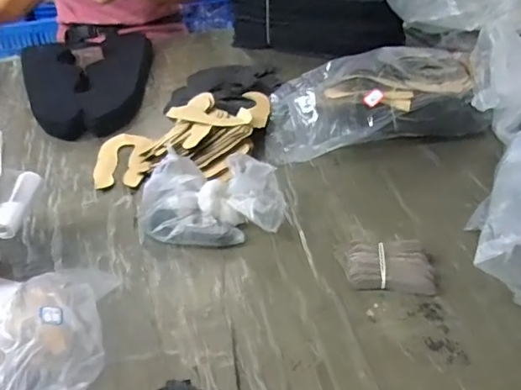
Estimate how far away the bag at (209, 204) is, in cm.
62.9
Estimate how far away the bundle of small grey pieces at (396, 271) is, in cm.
57.0
